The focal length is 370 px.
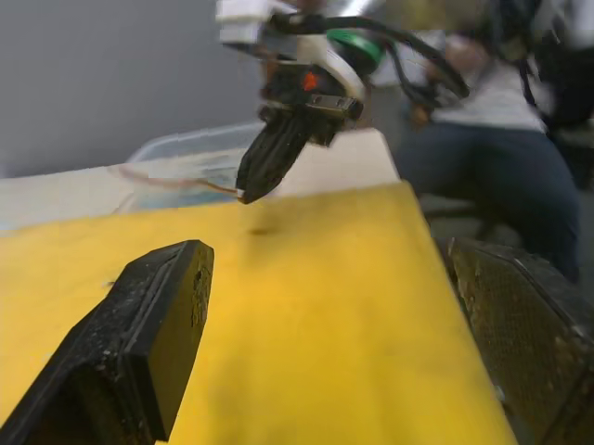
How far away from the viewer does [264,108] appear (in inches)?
11.81

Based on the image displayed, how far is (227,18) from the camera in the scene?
22.6cm

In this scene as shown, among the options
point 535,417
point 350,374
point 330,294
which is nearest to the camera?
point 535,417

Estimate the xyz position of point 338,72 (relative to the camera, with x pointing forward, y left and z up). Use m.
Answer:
(0.273, -0.030, 0.112)

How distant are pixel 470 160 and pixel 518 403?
982mm

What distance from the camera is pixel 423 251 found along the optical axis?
310 millimetres

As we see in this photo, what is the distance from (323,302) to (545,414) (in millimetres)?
214

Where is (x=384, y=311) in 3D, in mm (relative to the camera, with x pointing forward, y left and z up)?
(257, -60, -62)

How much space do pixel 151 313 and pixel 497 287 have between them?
0.230 feet

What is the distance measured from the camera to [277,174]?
0.296 m

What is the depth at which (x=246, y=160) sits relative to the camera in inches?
11.54

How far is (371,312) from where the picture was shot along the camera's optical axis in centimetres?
25.8

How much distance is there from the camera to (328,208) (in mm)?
400

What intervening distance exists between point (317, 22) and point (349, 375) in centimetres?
22.2

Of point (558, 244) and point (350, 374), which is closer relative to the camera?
point (350, 374)

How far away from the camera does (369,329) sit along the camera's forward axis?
9.69 inches

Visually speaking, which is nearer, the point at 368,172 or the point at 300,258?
the point at 300,258

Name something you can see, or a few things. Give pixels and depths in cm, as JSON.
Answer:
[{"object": "seated person", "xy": [501, 139], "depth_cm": 91.7}]
